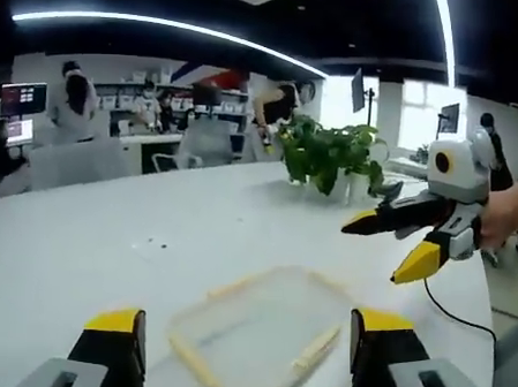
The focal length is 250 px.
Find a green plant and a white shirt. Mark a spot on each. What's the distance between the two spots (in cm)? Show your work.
Green plant: pixel (316, 151), depth ≈ 73.3 cm
White shirt: pixel (73, 126), depth ≈ 179.7 cm
Difference across the image ≈ 204.7 cm
Depth difference = 179.7 - 73.3 = 106.4 cm
Total distance = √(difference across the image² + depth difference²) = √(204.7² + 106.4²) = 230.7 cm
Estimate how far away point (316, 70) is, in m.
5.056
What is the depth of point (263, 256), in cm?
44.5
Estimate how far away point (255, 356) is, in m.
0.229
